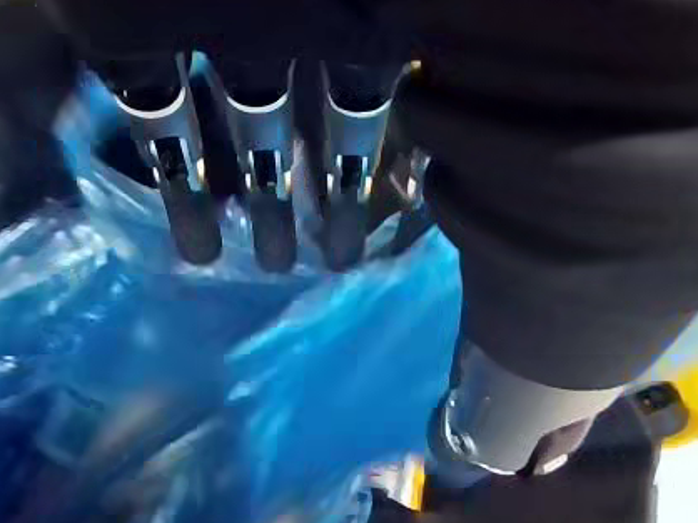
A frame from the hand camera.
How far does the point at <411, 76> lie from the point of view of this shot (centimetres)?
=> 6.2 cm, roughly.
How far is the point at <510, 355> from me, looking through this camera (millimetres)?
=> Estimated at 76 mm.
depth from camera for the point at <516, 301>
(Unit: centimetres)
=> It's roughly 6.6 cm from the lens.
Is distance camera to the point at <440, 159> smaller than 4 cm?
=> Nope
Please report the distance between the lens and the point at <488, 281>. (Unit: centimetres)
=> About 6.7 cm from the camera.
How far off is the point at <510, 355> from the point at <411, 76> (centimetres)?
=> roughly 4.3 cm
